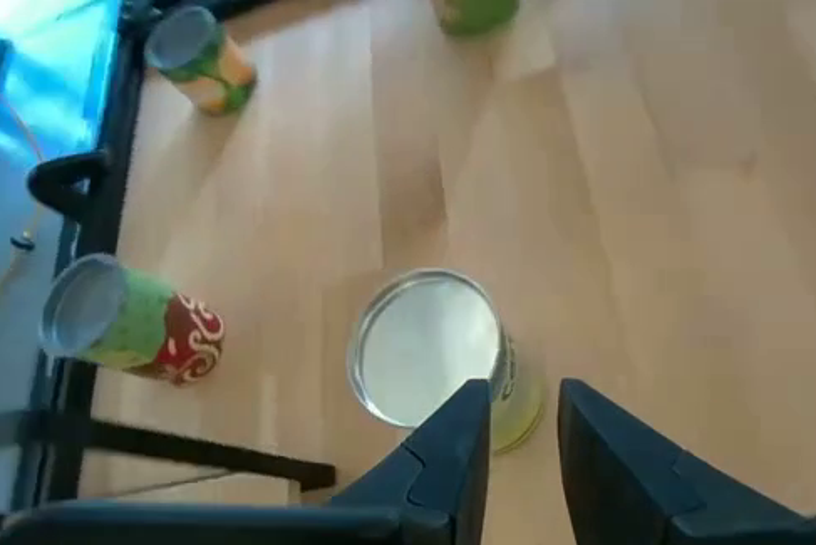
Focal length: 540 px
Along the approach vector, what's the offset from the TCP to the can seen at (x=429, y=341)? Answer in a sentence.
The along-axis distance from the fingertips to the can seen at (x=429, y=341) works out to 11.2 cm.
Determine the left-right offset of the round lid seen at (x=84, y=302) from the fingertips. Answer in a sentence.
Lining my fingers up with the round lid seen at (x=84, y=302) takes a sideways move of 24.2 cm left.
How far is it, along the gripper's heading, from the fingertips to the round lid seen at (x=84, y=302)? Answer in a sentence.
Along where the gripper points, the separation between its tips and the round lid seen at (x=84, y=302) is 20.6 cm.
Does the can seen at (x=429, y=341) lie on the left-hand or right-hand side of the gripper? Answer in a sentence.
To grasp the can seen at (x=429, y=341), the jaws have to slide left.
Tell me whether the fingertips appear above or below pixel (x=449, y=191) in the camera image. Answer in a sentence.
The fingertips appear below pixel (x=449, y=191) in the camera image.
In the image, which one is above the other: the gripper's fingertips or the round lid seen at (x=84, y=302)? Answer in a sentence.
In the image, the round lid seen at (x=84, y=302) is above the gripper's fingertips.
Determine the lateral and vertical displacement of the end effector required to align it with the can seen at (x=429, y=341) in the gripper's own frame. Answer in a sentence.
To line the gripper up with the can seen at (x=429, y=341) in its own frame, it should move 2.7 cm left and 3.6 cm down.
